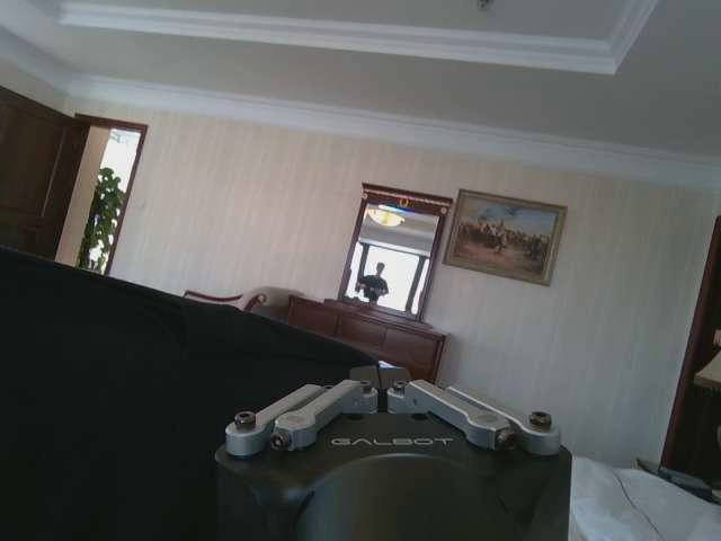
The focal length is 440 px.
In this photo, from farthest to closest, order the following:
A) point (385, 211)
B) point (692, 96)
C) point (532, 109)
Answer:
1. point (385, 211)
2. point (532, 109)
3. point (692, 96)

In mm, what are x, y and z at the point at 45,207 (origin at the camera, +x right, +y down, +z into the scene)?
(-3071, -651, 4355)

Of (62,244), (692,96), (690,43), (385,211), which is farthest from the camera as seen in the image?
(62,244)

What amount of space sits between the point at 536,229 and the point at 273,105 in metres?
2.491

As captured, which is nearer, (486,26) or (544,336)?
(486,26)

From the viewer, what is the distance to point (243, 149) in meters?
4.004

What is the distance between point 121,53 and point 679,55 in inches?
155.82

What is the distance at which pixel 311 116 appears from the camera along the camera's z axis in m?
3.857

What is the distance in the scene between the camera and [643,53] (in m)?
2.131

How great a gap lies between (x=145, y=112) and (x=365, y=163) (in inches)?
91.70

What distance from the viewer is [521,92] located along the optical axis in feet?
9.107

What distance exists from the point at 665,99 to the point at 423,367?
83.82 inches

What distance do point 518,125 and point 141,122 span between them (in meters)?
3.505

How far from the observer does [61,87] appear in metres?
4.462

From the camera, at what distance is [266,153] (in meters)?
3.942

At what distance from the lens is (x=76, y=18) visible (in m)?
3.339

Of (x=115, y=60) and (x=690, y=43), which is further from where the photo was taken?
(x=115, y=60)

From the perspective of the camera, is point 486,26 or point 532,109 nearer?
point 486,26

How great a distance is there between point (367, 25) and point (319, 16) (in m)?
0.306

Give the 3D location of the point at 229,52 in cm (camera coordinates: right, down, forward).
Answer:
(-91.3, -161.6, 320.4)

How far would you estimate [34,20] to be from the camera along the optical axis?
347.9 centimetres

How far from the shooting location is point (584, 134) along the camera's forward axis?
10.212ft

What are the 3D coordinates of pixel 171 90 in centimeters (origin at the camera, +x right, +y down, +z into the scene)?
(-176.9, -177.4, 425.5)
